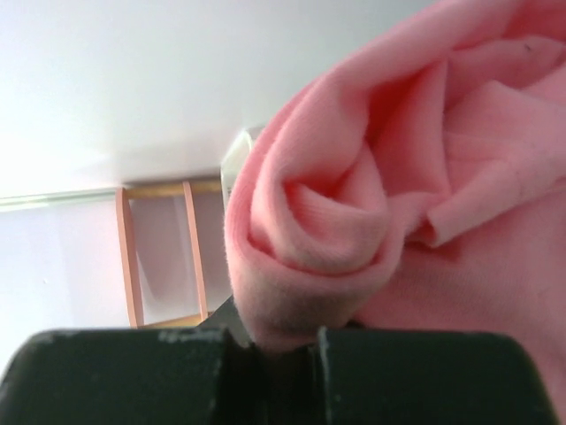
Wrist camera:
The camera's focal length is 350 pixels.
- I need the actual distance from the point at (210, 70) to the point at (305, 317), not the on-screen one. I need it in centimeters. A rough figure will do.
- 34 cm.
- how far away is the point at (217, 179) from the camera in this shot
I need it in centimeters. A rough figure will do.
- 101 cm.
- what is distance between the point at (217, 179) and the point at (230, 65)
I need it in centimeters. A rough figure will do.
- 67 cm.
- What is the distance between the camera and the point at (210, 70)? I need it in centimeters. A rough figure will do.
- 36 cm.
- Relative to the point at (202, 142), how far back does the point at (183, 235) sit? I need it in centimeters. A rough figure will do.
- 29 cm.
